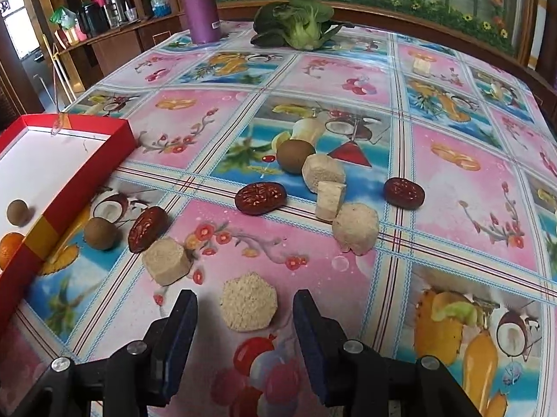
What depth would a depth sensor at the camera report for the longan? Roughly is fine. Write numbers in words.

Fifteen centimetres.

What depth would a depth sensor at the camera report for the crumbly hexagonal cake? Roughly is fine. Write numbers in words.

Twelve centimetres.

how wide is the crumbly hexagonal cake, more than 5 centimetres? (Y/N)

N.

Please compute the straight-line distance between the longan located at (101, 232) and the crumbly hexagonal cake located at (248, 301). Roughly is fine. Write numbers in words.

Ten centimetres.

